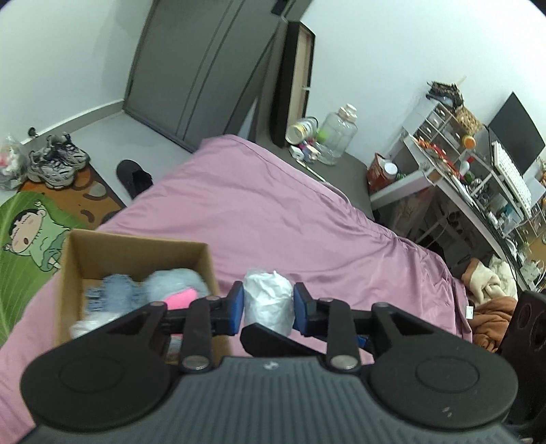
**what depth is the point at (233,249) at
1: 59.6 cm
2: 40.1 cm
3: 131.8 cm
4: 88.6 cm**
2

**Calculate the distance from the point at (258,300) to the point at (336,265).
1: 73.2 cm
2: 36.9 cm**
2

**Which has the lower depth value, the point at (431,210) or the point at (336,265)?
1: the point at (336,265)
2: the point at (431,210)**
1

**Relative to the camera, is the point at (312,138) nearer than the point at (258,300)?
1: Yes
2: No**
2

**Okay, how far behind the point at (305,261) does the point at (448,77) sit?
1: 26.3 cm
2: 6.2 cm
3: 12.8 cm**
1

